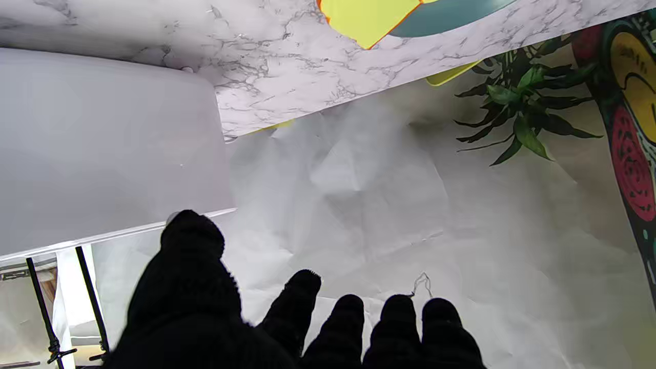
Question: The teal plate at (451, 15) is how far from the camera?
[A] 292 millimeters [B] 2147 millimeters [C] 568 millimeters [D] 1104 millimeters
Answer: [A]

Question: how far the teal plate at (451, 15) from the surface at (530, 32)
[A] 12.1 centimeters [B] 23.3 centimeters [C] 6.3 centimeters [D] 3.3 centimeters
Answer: [B]

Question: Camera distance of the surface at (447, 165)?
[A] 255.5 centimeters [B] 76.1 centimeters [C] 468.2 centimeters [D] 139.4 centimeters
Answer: [B]

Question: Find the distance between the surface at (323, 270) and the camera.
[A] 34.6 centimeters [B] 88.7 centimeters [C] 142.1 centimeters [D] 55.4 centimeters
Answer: [B]

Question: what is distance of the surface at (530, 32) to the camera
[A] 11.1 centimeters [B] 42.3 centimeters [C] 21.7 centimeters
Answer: [B]

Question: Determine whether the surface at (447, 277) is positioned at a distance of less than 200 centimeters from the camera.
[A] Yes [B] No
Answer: [A]

